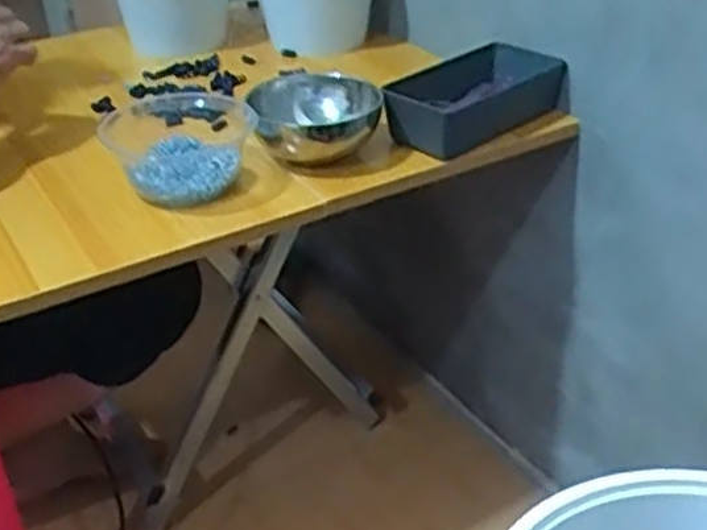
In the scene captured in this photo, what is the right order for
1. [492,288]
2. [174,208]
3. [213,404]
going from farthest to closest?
[492,288] → [213,404] → [174,208]

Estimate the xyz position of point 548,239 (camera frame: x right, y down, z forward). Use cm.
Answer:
(22.2, -2.9, 100.1)

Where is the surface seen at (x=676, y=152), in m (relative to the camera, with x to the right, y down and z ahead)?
(0.292, -0.102, 0.800)

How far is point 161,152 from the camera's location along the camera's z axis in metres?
0.77

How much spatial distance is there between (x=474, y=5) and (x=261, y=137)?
13.32 inches

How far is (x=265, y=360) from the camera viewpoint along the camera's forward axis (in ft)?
4.02

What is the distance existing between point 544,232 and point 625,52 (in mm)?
245

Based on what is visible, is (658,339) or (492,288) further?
(492,288)

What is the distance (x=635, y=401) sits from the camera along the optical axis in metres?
0.91

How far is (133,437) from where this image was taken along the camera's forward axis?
114.8cm

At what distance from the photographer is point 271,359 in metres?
1.23

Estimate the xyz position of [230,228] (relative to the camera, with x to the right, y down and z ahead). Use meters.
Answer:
(-0.105, -0.031, 0.734)

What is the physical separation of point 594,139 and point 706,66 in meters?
0.14

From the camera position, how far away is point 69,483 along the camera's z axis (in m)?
1.11

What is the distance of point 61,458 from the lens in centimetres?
109.9

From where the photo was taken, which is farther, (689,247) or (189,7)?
(189,7)

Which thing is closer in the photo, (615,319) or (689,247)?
(689,247)

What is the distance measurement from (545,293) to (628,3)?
0.35 meters

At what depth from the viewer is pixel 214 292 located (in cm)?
105.8

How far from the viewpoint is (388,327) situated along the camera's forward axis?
4.621 ft

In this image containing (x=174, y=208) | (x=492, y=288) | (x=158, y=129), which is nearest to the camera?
(x=174, y=208)

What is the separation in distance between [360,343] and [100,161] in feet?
2.41

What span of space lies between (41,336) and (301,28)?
53.6 centimetres
